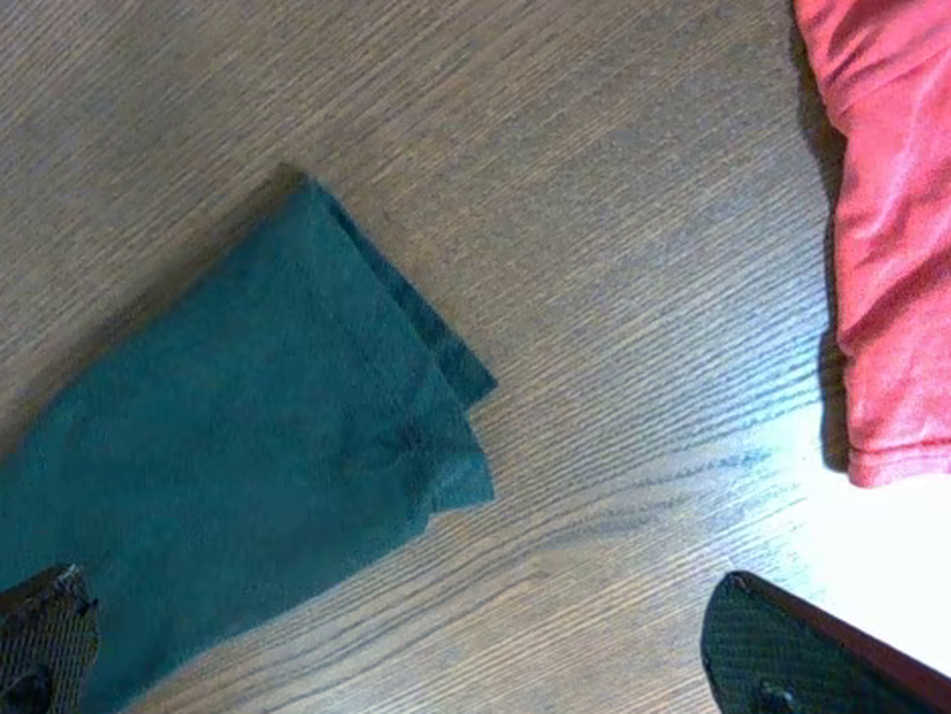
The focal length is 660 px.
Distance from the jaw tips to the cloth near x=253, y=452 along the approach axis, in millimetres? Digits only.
160
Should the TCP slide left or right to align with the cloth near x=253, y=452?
left
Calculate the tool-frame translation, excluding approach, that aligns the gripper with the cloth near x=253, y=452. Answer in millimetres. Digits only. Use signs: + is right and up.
-61, -76
